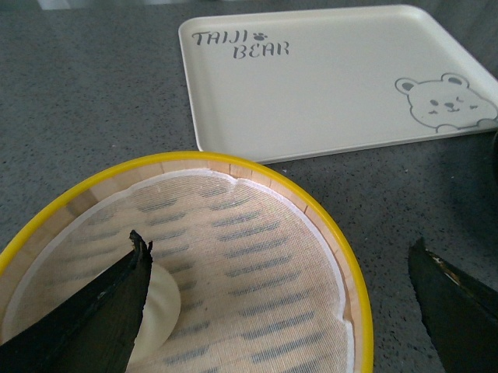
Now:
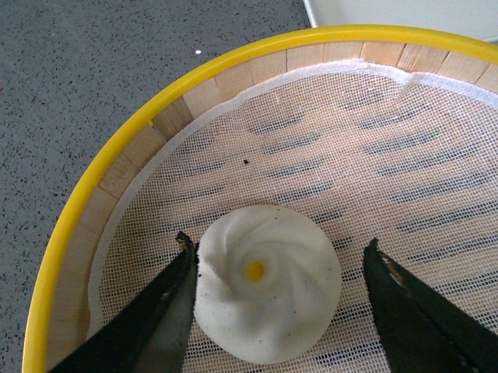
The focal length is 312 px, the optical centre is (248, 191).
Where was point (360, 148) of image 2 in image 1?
[209, 222]
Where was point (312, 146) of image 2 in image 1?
[179, 221]
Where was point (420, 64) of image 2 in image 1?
[241, 174]
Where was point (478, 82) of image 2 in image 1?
[270, 187]
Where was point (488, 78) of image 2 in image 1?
[273, 185]
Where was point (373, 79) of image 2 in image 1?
[218, 180]
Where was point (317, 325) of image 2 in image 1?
[157, 332]
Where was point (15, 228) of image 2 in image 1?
out of view
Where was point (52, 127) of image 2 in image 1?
out of view
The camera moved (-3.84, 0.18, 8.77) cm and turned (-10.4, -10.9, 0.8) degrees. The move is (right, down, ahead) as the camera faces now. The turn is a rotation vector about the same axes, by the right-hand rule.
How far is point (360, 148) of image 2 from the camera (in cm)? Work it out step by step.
Match in image 1: (209, 222)
Lens distortion: small
Corrected for the turn = (209, 222) rotated by (10.4, 10.9, -0.8) degrees = (269, 165)
Shift in x = 269 - 360 = -91 px
Pixels from centre = 269 - 248 = 21 px
Depth = (focal length * move right - pixels from centre * move ahead) / shift = (312 * (-3.84) - 21 * 8.77) / (-91) = (-1198.08 - 184.17) / (-91) = -1382.25 / (-91) = 15.2 cm
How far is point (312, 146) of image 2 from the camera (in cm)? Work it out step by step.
Match in image 1: (179, 221)
Lens distortion: small
Corrected for the turn = (179, 221) rotated by (10.4, 10.9, -0.8) degrees = (240, 165)
Shift in x = 240 - 312 = -72 px
Pixels from centre = 240 - 248 = -8 px
Depth = (focal length * move right - pixels from centre * move ahead) / shift = (312 * (-3.84) - (-8) * 8.77) / (-72) = (-1198.08 - (-70.16)) / (-72) = -1127.92 / (-72) = 15.7 cm
